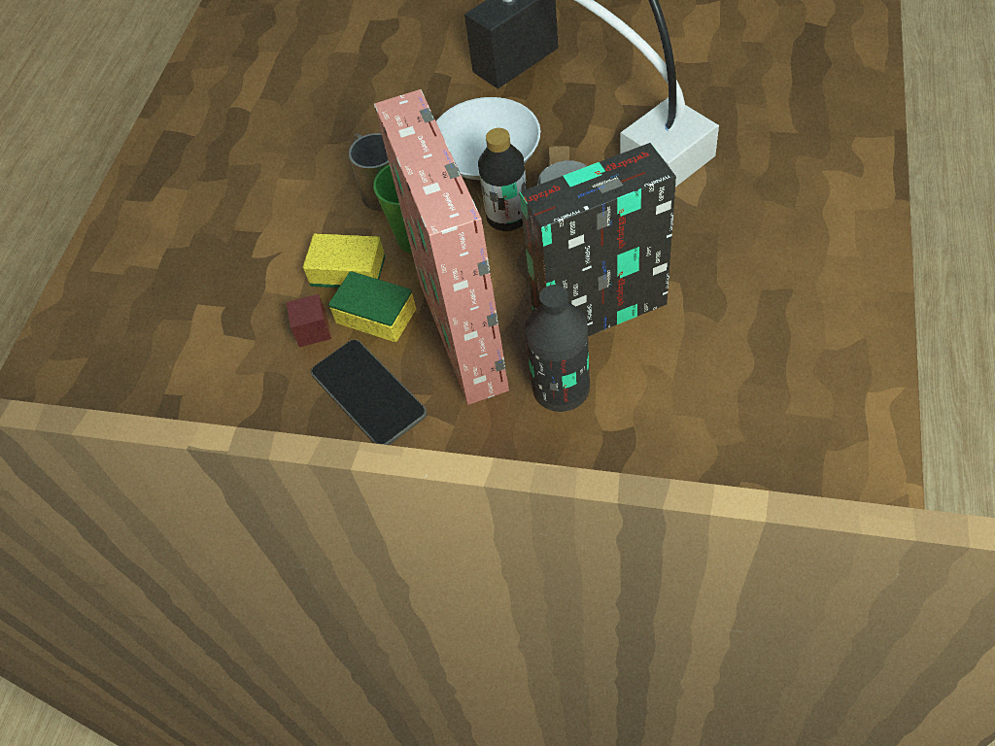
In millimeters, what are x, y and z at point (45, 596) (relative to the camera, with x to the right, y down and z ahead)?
(-447, 221, 987)

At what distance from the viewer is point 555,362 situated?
109.1 centimetres

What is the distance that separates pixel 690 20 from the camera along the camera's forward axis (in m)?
1.55

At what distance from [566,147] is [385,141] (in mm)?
371

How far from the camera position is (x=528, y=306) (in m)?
1.27

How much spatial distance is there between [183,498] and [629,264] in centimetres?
62.2

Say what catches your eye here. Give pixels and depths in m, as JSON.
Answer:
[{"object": "sponge", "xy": [372, 306], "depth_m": 1.240}, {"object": "phone", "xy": [368, 392], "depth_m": 1.208}]

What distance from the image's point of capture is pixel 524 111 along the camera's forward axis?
4.644 feet

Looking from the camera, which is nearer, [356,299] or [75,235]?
[356,299]

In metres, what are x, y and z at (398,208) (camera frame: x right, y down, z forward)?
(-0.123, -0.206, 1.247)

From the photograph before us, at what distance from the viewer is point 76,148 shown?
2876mm

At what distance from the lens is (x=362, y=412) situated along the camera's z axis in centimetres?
119.3

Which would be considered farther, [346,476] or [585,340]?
[585,340]

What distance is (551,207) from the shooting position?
3.457 ft

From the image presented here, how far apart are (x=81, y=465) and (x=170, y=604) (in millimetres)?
287

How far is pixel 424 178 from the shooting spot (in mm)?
984

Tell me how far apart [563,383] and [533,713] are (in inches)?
13.96
